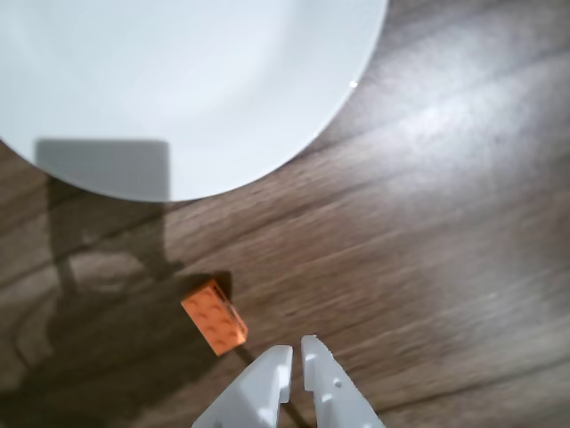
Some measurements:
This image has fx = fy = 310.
The direction the plate at (137, 100) must move sideways to be horizontally centred in the image is right.
Vertical direction of the lego block at (208, 307) from the plate at (137, 100) in the frame: down
